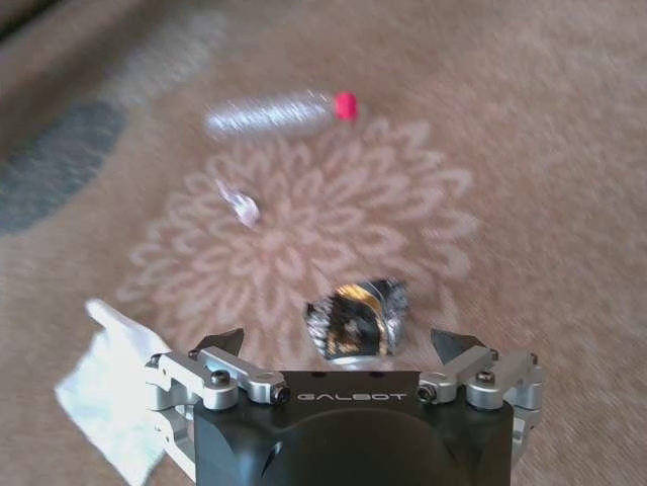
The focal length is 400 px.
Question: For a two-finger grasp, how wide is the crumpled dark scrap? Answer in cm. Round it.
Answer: 8

